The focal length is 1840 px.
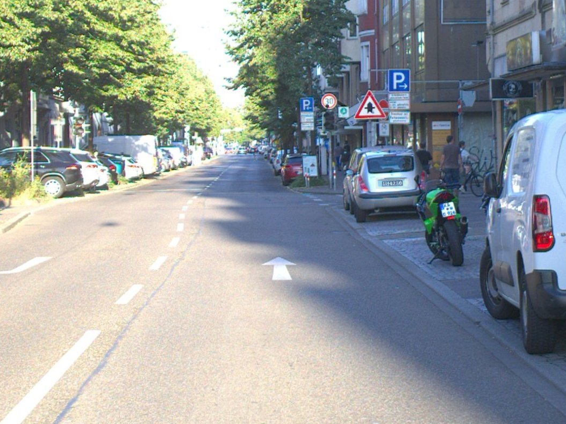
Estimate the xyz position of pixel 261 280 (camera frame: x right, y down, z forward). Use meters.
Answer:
(-0.26, 0.84, 22.46)

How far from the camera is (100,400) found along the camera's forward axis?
11.8 metres

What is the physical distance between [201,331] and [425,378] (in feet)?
12.1

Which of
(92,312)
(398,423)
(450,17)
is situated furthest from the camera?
(450,17)

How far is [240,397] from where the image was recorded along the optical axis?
11674 millimetres

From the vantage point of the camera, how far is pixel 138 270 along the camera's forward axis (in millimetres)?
24578

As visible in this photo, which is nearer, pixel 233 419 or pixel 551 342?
pixel 233 419

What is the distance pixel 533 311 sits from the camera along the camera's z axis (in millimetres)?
14237

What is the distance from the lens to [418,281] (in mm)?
22366

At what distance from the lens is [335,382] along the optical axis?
12.4 metres

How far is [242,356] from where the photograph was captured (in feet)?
46.1

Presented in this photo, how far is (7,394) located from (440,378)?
2.97m

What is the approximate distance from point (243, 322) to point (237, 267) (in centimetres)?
870

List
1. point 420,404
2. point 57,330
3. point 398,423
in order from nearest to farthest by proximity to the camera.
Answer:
point 398,423 < point 420,404 < point 57,330

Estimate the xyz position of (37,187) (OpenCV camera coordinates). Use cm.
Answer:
(-753, -77, 5652)

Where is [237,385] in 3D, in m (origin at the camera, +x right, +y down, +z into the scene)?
(-0.31, 1.15, 12.34)

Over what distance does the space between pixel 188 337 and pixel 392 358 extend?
7.43ft

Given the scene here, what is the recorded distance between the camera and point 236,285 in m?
21.6

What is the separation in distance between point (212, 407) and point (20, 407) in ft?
3.88

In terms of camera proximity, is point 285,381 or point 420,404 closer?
point 420,404

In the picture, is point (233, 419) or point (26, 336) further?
point (26, 336)

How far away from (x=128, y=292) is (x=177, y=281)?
213 cm

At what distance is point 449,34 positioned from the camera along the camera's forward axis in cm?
6949
